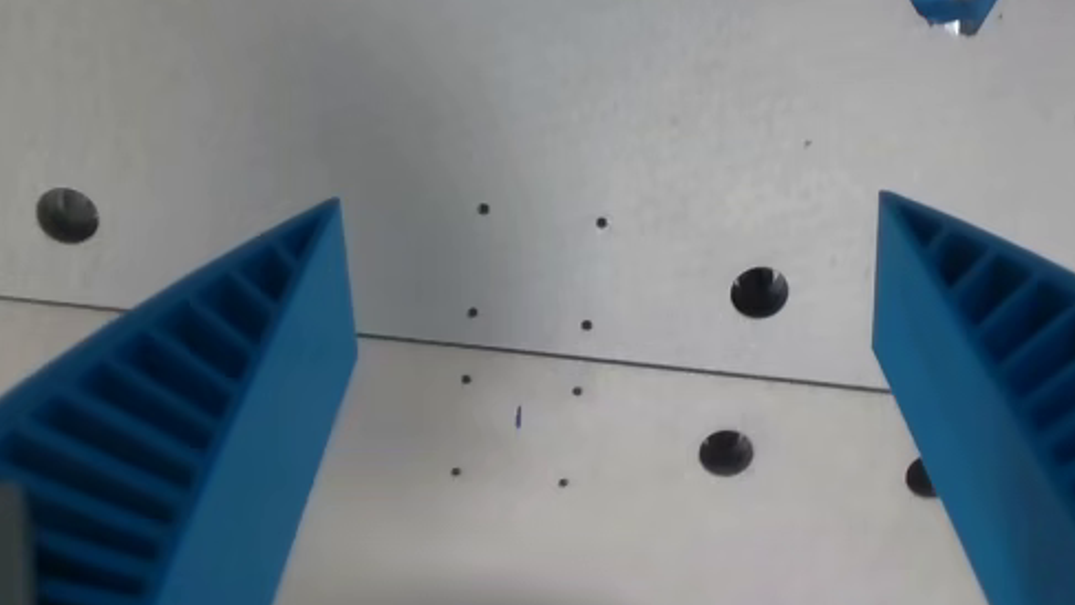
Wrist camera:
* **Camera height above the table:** 36.6 centimeters
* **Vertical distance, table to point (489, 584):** 0.0 centimeters
